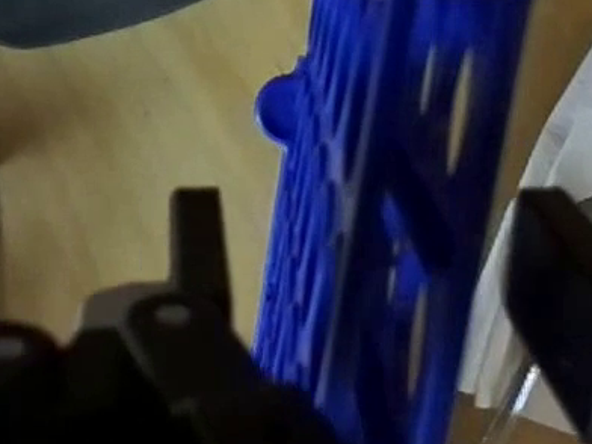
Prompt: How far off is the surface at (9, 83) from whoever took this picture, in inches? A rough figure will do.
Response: 15 in.

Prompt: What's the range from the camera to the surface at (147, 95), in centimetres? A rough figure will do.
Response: 39 cm.

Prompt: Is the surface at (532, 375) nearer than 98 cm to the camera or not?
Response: Yep.

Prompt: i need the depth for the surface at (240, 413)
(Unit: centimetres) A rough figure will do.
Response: 10 cm.

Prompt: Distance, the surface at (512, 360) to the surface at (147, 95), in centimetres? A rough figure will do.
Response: 16 cm.

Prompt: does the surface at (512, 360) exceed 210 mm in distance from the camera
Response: Yep.

